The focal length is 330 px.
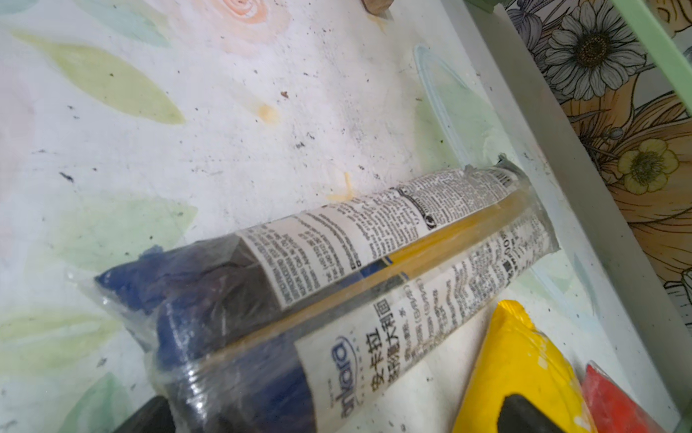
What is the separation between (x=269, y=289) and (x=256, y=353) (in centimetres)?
1.9

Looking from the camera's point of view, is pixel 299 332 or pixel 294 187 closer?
pixel 299 332

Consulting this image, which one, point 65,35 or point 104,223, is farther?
point 65,35

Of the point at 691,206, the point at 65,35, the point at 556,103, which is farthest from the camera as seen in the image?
the point at 556,103

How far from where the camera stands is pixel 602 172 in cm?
47.8

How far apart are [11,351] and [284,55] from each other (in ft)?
0.605

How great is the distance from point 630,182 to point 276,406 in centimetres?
54.3

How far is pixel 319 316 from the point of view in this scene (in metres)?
0.113

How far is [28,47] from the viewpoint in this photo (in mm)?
130

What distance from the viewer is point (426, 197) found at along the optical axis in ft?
0.570

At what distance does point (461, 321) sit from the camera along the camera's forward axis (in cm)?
16.2

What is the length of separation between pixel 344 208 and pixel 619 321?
0.313 meters

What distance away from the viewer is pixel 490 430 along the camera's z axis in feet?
0.474

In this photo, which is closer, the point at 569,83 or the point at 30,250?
the point at 30,250

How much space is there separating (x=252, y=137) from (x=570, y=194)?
14.00 inches

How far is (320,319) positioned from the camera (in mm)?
113

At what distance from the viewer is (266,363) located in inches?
3.87

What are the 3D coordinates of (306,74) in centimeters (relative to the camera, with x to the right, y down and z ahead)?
(-2.6, -8.5, 21.4)

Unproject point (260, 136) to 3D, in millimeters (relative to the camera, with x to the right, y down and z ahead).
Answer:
(-45, -39, 173)

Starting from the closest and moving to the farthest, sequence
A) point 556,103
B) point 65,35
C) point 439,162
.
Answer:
point 65,35, point 439,162, point 556,103

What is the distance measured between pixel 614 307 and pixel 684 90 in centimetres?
19.2

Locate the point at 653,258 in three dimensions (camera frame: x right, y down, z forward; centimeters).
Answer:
(39.4, 5.0, 43.8)

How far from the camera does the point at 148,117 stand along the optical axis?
0.144 meters
